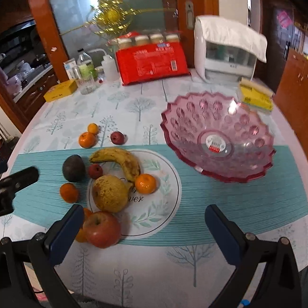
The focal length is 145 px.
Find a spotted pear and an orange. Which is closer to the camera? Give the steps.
Spotted pear: at (110, 193), depth: about 23.6 cm
Orange: at (146, 183), depth: about 26.8 cm
Depths: 23.6 < 26.8
Closer to the camera: spotted pear
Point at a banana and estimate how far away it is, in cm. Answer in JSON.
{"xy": [120, 160], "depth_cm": 30.7}
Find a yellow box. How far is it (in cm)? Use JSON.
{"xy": [61, 90], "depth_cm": 56.2}
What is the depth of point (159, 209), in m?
0.268
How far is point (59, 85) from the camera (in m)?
0.591
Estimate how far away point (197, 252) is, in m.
0.213
